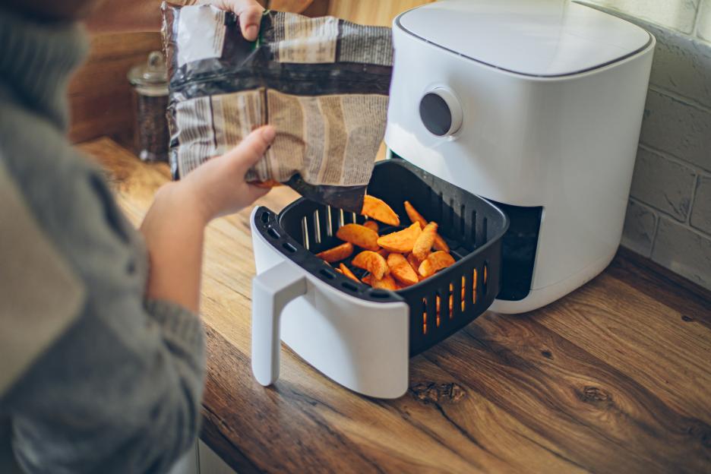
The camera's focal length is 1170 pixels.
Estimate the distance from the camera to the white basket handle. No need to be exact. Approx. 102 cm.
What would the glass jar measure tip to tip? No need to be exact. Approx. 13 cm.
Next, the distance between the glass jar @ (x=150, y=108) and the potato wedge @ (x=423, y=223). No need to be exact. Approx. 44 cm.
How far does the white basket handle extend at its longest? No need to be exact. Approx. 11 cm.
